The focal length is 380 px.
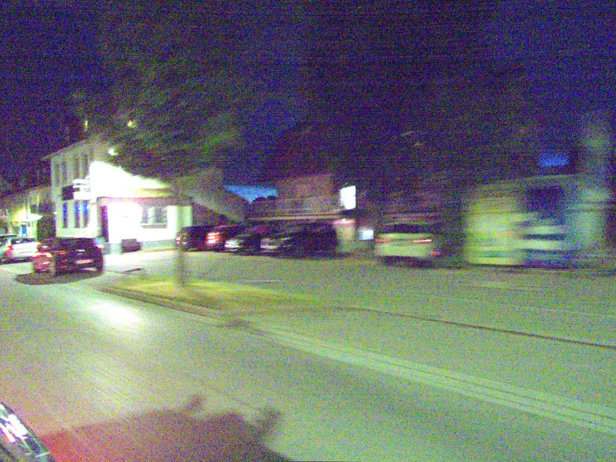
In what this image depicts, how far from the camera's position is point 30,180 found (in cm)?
5414

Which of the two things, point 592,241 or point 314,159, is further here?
point 314,159

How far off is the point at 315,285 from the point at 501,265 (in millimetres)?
5076

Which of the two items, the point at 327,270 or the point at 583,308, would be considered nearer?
the point at 583,308

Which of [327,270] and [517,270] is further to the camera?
[327,270]

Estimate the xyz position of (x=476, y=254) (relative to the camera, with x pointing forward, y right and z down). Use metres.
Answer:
(10.50, 4.65, 0.62)

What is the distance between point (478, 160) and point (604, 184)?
7.28m

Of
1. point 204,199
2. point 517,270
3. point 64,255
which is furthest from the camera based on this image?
point 204,199

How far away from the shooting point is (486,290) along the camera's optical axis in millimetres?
7682

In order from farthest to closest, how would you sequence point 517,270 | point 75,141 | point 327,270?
point 75,141 > point 327,270 > point 517,270

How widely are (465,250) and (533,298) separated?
3950 millimetres

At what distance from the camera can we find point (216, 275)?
1197 cm

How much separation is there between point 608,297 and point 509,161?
5.41m

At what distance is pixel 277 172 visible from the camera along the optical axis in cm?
3007

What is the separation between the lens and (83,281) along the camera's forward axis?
12424mm

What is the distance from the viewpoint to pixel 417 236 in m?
12.0

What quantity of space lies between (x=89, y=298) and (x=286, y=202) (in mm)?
21377

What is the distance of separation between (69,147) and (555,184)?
28161 mm

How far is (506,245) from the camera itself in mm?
9988

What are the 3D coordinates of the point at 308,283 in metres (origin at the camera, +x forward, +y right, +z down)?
(9.69, 0.02, 1.29)

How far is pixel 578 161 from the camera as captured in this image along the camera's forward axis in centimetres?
4041

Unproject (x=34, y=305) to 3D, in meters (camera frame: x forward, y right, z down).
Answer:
(8.44, -5.92, 1.56)

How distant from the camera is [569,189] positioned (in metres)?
9.07
